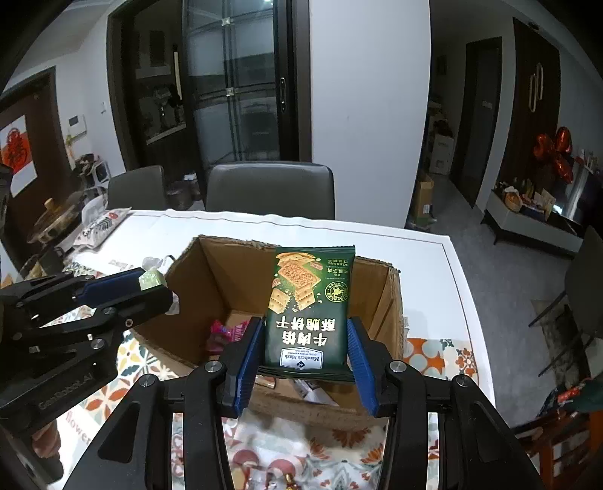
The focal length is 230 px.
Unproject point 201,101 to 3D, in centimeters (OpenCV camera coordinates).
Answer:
(-66.5, -101.2, 112.4)

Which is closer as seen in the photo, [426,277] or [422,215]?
[426,277]

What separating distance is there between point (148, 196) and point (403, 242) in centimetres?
86.9

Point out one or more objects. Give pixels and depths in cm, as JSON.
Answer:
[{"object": "dark green cracker packet", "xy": [309, 307], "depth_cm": 11.9}, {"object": "box", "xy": [392, 302], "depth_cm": 20.6}, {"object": "candy", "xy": [151, 281], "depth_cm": 14.0}]

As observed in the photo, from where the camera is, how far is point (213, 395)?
0.204ft

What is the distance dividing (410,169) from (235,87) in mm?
1120

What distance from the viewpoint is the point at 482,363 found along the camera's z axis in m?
0.26

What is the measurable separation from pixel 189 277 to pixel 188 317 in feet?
0.17

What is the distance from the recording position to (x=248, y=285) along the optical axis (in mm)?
296

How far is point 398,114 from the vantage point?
931 millimetres

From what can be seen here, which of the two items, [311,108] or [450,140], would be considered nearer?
[311,108]

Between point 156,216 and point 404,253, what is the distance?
0.71 m

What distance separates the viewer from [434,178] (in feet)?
8.82

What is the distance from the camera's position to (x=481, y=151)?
185.7 cm

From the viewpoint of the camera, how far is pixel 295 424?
0.23 m

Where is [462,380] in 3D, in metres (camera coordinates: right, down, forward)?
(0.056, 0.043, 0.061)

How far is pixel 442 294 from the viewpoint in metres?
0.38

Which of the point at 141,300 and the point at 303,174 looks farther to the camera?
the point at 303,174
